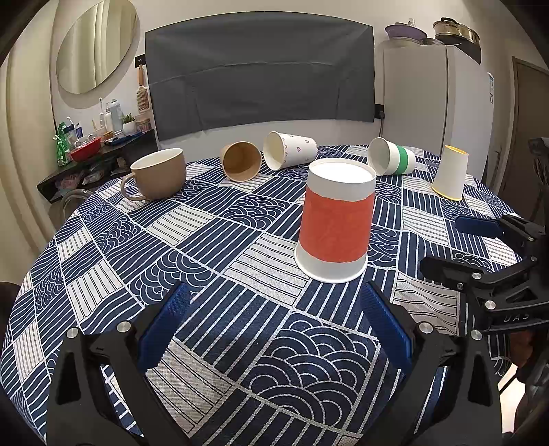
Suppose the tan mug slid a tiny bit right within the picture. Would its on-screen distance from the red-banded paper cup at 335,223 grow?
No

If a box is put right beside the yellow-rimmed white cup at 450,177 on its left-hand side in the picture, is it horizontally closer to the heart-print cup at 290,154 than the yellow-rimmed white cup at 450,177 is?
Yes

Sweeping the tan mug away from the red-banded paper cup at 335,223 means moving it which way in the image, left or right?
Left

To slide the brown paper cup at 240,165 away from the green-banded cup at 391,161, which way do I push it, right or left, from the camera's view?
Left

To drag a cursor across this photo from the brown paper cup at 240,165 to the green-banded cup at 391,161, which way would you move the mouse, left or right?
Right

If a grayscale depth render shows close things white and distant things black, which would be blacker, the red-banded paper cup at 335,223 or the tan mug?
The tan mug

